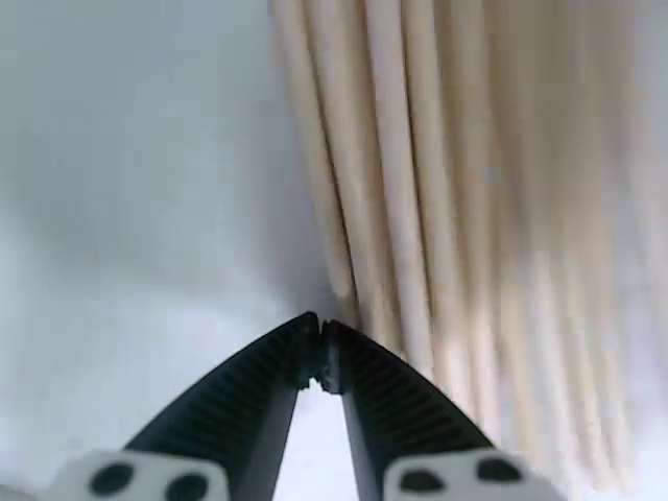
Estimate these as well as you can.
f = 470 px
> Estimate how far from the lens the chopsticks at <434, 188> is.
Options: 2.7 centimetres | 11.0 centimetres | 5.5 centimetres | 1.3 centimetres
11.0 centimetres
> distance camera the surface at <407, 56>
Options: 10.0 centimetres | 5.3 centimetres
10.0 centimetres
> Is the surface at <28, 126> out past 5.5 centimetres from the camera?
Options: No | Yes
Yes
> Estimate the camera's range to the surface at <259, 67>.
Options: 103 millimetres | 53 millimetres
103 millimetres
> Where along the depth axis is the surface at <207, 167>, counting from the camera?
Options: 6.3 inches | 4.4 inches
4.4 inches
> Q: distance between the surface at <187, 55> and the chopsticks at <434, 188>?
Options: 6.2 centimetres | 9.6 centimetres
6.2 centimetres
